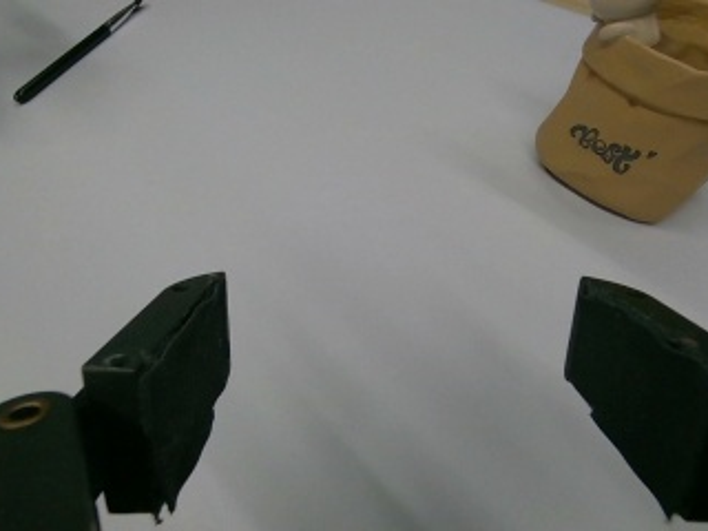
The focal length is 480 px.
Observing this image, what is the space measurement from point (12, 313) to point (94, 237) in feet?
0.16

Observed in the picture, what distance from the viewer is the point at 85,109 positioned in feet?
1.00

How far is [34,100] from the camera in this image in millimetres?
313

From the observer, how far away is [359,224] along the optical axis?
0.768 ft

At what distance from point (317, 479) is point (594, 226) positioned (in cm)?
17.1

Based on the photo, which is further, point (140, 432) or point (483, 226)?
point (483, 226)

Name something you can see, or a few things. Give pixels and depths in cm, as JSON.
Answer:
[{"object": "brush", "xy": [78, 54], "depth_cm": 34.5}, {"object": "pouch", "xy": [664, 118], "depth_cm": 19.4}]

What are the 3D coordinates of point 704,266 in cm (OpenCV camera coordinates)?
(15.8, 0.0, 21.6)

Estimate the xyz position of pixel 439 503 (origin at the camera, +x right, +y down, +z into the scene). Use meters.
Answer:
(0.027, 0.076, 0.154)

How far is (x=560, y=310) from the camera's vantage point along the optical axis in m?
0.20

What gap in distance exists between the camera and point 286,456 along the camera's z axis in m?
0.16

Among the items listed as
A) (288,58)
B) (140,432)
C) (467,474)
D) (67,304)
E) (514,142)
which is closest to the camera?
(140,432)

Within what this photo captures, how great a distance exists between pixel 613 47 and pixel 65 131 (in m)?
0.30

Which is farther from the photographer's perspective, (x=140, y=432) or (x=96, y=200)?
(x=96, y=200)

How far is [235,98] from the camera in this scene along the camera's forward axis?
0.31 metres

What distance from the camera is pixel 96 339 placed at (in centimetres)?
19.6

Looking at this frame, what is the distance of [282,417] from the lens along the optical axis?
173 millimetres

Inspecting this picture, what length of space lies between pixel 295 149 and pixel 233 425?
0.525 ft
